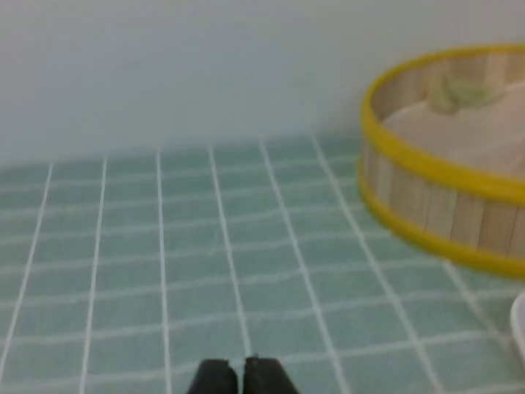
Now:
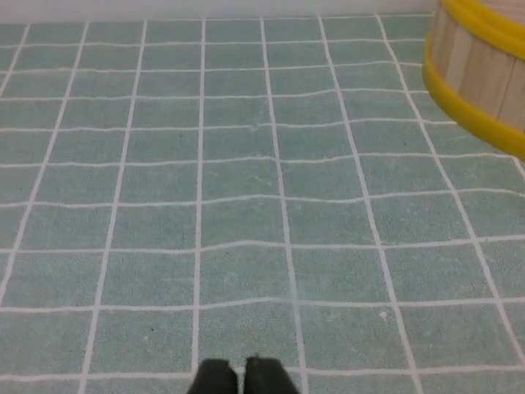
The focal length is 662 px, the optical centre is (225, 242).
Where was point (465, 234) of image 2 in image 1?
[407, 338]
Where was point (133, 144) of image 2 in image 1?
[101, 277]
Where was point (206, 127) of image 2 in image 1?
[167, 255]
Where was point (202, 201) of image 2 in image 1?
[168, 325]
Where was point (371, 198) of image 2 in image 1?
[321, 310]
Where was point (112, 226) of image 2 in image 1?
[86, 358]
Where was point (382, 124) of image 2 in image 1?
[326, 240]
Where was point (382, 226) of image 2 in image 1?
[333, 337]
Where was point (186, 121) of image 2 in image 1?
[149, 250]
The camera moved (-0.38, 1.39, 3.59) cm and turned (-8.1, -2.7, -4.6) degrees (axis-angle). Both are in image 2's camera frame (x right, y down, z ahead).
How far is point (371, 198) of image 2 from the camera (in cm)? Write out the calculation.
Match in image 1: (321, 310)
Lens distortion: small
Without the rotation = (321, 310) rotated by (8.1, 2.7, 4.6) degrees = (350, 225)
Disparity in y = 225 - 198 = 27 px
Pixels from centre = 225 - 242 = -17 px
Depth = (focal length × move down - pixels from centre × move ahead) / disparity = (662 × 1.39 - (-17) × 3.59) / 27 = (920.18 - (-61.03)) / 27 = 981.21 / 27 = 36.3 cm
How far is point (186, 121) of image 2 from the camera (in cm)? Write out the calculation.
Match in image 1: (149, 250)
Lens distortion: small
Without the rotation = (149, 250) rotated by (8.1, 2.7, 4.6) degrees = (183, 151)
Disparity in y = 151 - 121 = 30 px
Pixels from centre = 151 - 242 = -91 px
Depth = (focal length × move down - pixels from centre × move ahead) / disparity = (662 × 1.39 - (-91) × 3.59) / 30 = (920.18 - (-326.69)) / 30 = 1246.87 / 30 = 41.6 cm
